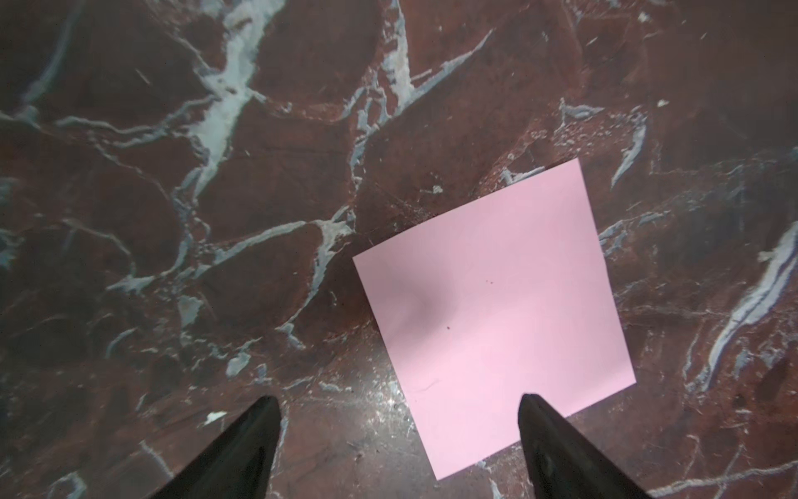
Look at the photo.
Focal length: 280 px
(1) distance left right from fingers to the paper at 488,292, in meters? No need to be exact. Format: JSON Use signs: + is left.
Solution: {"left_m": -0.05}
